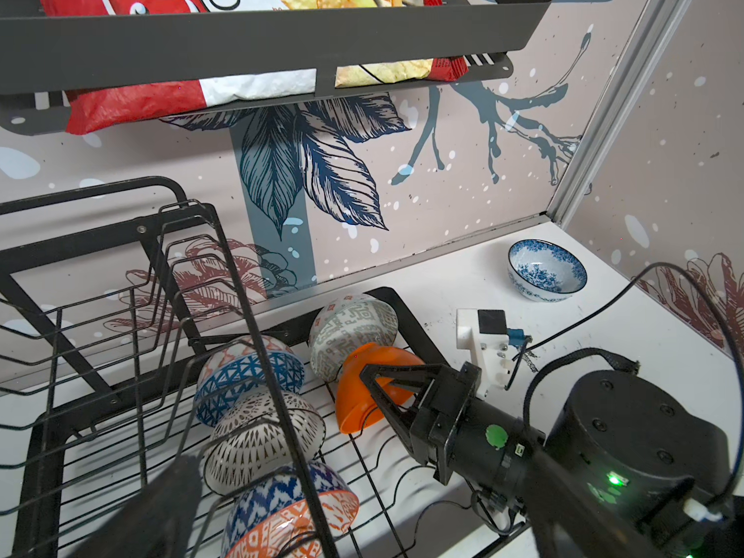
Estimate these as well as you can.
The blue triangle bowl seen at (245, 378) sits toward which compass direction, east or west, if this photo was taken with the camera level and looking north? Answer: West
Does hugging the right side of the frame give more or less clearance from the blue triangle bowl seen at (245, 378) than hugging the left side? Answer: More
